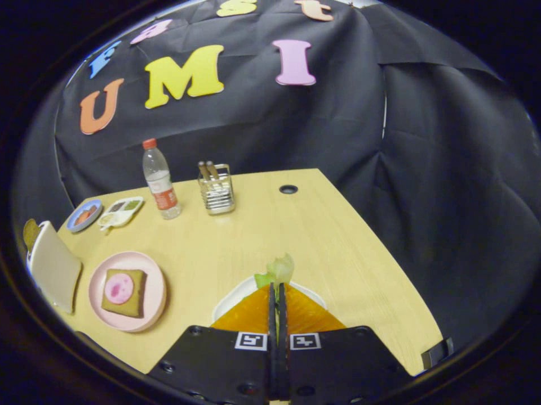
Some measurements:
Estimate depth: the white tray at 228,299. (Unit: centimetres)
About 23.0 cm.
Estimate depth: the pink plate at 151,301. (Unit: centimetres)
About 20.7 cm.
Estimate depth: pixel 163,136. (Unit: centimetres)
About 63.1 cm.
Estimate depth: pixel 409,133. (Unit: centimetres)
About 49.6 cm.
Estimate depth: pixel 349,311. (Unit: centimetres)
About 19.7 cm.
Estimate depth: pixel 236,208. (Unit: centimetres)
About 47.1 cm.
